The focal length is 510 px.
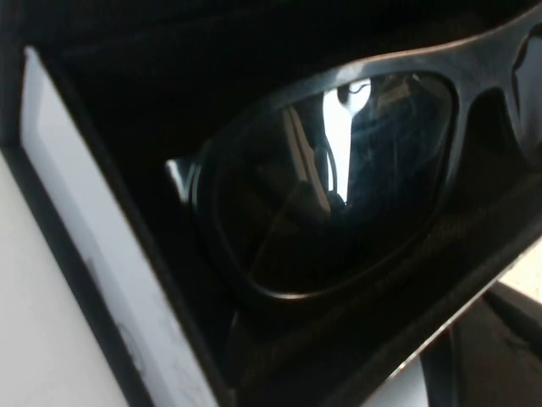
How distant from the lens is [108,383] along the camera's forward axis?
0.122 meters

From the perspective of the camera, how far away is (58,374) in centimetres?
11.8

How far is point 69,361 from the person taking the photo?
12.0 centimetres

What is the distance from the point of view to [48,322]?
120 millimetres

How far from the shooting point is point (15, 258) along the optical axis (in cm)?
12.1

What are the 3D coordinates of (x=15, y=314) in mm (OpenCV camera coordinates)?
(-57, 24, 117)

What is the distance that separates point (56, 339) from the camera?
0.119 m

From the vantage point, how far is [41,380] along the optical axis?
11.6cm

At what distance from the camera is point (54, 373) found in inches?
4.63

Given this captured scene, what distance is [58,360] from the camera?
4.67 inches

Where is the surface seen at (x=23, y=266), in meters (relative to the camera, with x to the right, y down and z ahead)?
(-0.057, 0.013, 0.121)
